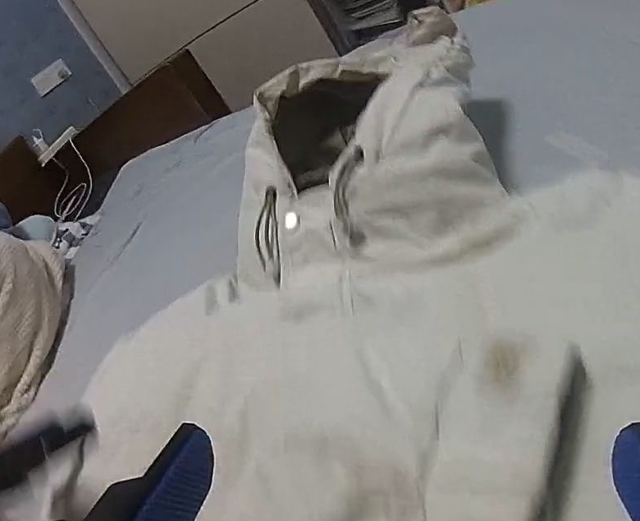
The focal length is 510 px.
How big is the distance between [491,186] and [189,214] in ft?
1.977

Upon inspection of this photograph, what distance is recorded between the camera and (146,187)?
120.7 centimetres

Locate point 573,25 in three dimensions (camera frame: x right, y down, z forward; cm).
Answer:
(32.2, -32.3, 56.4)

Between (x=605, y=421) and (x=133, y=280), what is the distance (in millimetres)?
754

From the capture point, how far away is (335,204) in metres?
0.389

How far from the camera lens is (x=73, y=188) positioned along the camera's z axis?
5.284 ft

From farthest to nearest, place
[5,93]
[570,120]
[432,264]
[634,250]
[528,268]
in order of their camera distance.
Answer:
[5,93] → [570,120] → [432,264] → [528,268] → [634,250]

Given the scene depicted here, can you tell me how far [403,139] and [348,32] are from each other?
58.60 inches

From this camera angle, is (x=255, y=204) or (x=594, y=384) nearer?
(x=594, y=384)

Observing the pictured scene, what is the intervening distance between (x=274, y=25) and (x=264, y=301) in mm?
1393

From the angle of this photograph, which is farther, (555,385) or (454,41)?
(454,41)

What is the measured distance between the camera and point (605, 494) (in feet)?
0.517

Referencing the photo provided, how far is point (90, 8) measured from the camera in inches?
67.62

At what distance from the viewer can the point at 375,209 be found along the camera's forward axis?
376 millimetres

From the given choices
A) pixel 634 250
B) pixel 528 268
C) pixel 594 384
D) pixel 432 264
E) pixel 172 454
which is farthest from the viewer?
pixel 432 264

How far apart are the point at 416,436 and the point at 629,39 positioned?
0.526 meters

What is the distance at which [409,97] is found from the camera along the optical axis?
384 mm

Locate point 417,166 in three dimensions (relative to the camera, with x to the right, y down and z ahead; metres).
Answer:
(0.070, -0.069, 0.363)

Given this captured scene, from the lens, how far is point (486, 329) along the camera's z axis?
25.3cm

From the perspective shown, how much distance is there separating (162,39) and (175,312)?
1556 mm

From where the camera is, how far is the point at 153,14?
165.8 centimetres

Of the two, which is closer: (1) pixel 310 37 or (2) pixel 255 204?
(2) pixel 255 204

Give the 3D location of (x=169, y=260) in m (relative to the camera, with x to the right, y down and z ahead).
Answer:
(-0.231, -0.003, 0.754)
